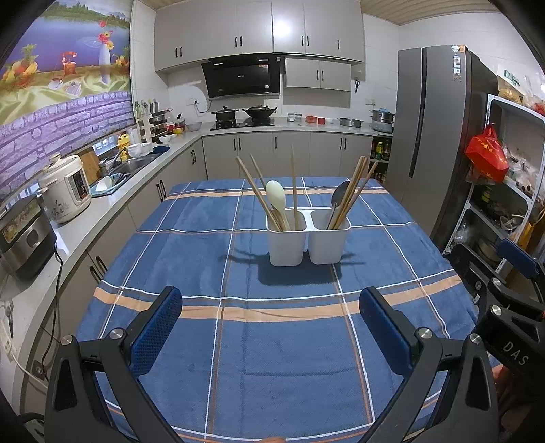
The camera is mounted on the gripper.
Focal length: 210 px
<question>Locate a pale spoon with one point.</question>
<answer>(277, 201)</answer>
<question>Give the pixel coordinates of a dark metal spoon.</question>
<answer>(338, 196)</answer>
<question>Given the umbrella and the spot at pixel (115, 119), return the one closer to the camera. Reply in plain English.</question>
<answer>No umbrella in view, so I can't say.</answer>
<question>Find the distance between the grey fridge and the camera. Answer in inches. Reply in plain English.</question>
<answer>Its depth is about 47.4 inches.</answer>
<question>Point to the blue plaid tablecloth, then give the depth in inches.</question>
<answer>(272, 341), 11.3 inches</answer>
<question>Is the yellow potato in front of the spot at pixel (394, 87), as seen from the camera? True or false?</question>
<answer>I can't answer that: there isn't a yellow potato in the photo.</answer>
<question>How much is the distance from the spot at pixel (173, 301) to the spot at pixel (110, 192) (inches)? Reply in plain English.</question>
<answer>Straight line: 43.9 inches.</answer>
